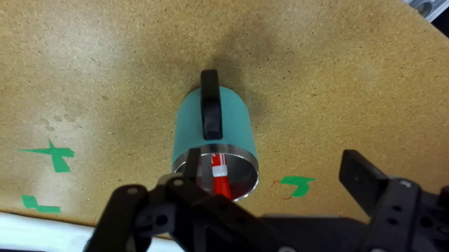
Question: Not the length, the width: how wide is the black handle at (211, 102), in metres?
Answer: 0.017

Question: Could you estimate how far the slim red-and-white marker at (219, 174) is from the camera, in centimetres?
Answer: 27.6

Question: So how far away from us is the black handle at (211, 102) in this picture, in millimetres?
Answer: 216

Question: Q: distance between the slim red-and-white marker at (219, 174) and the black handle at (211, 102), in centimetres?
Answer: 9.4

